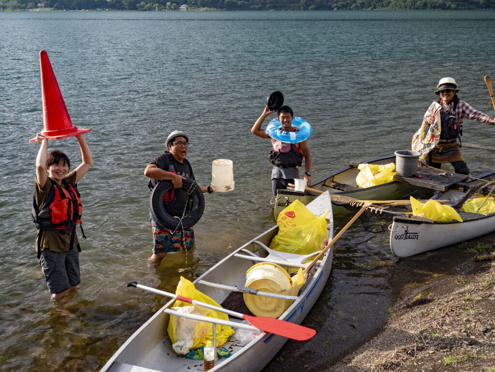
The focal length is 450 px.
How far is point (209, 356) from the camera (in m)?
4.797
